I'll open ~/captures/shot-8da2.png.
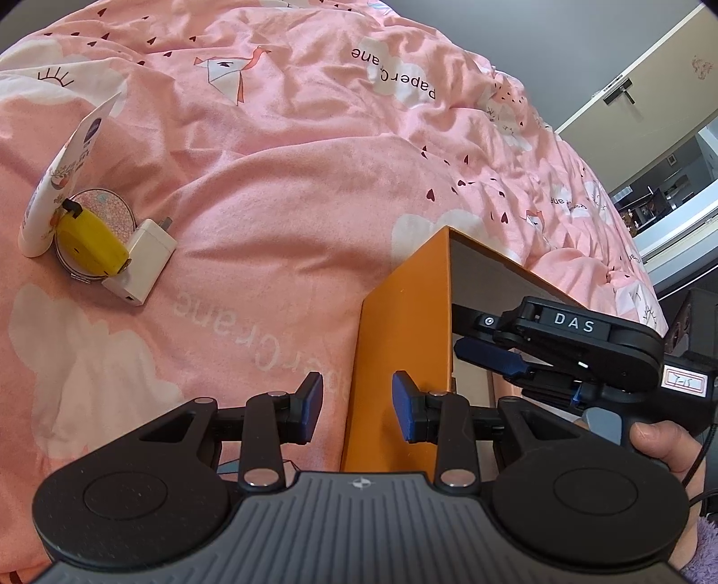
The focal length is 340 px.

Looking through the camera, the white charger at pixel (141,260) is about 8 inches away.
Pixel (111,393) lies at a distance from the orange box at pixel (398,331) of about 8 inches.
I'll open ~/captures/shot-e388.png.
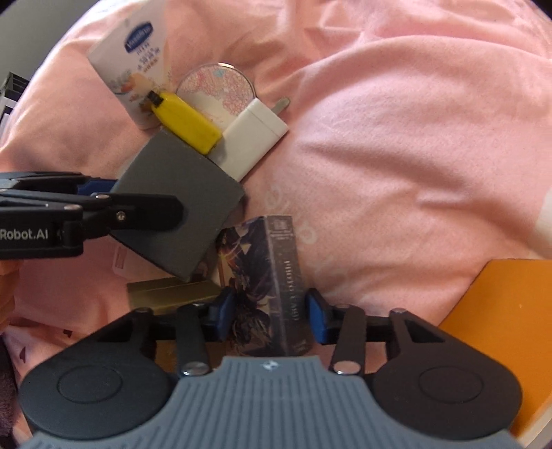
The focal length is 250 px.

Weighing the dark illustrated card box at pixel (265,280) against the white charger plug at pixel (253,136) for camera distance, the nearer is the dark illustrated card box.
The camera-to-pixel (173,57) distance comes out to 6 inches.
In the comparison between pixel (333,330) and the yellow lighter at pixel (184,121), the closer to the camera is pixel (333,330).
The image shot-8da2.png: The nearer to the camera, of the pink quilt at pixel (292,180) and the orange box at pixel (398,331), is the orange box.
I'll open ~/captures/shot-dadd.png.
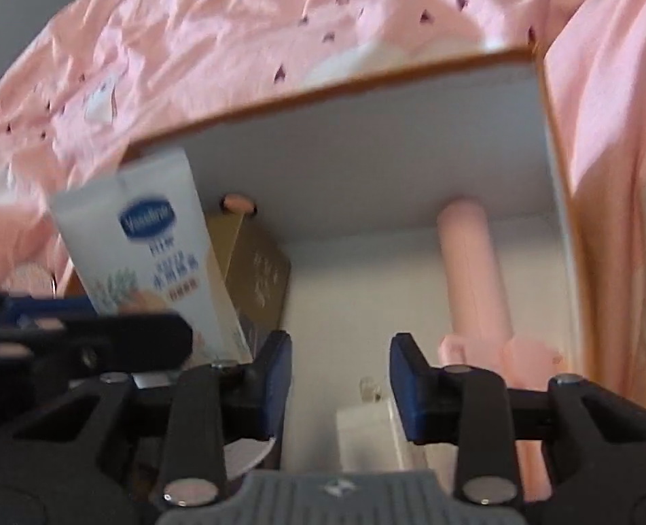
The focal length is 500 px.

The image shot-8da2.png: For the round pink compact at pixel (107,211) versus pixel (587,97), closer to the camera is the round pink compact at pixel (107,211).
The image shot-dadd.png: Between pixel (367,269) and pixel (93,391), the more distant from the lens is pixel (367,269).
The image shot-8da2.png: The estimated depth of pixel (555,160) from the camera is 31 inches.
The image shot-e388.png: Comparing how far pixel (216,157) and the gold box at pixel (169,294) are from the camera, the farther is pixel (216,157).
